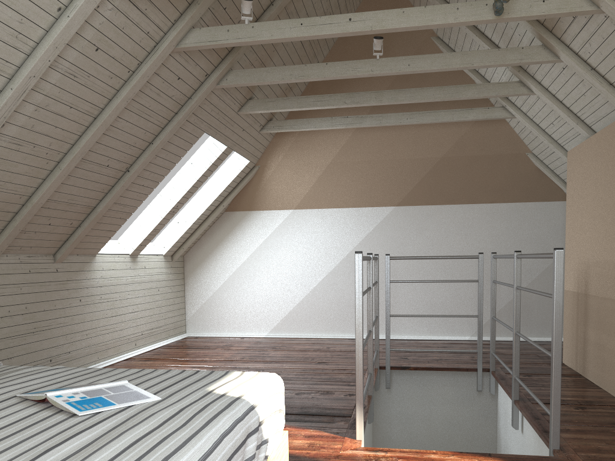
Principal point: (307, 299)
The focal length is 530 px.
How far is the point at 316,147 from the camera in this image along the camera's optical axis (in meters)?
4.82

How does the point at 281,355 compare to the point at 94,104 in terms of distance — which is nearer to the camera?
the point at 94,104

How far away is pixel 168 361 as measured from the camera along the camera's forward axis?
4.23 m

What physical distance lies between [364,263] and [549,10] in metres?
3.05

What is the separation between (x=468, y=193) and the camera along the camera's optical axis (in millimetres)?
4922

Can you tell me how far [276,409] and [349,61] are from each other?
2395 mm

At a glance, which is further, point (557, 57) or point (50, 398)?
point (557, 57)

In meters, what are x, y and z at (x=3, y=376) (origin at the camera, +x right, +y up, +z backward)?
(-0.87, -0.22, -1.51)

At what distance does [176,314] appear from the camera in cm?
535

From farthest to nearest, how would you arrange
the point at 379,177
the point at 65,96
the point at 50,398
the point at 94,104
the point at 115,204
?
the point at 379,177, the point at 115,204, the point at 94,104, the point at 65,96, the point at 50,398

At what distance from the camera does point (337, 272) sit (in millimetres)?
5262

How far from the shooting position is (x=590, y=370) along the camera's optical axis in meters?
3.36

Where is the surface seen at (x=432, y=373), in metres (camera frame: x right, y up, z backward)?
(0.99, -0.59, -4.16)

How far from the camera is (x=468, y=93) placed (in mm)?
3582

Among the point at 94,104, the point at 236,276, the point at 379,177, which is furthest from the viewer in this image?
the point at 236,276

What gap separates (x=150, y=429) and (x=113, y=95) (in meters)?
2.19

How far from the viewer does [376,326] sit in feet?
12.5

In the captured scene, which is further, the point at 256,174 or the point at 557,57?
the point at 256,174

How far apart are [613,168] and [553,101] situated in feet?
2.36

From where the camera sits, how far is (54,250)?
344 centimetres

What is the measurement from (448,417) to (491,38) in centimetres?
273

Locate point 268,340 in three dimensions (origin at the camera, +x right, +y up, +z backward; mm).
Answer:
(-385, -407, -5255)

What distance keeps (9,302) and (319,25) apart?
2.31m
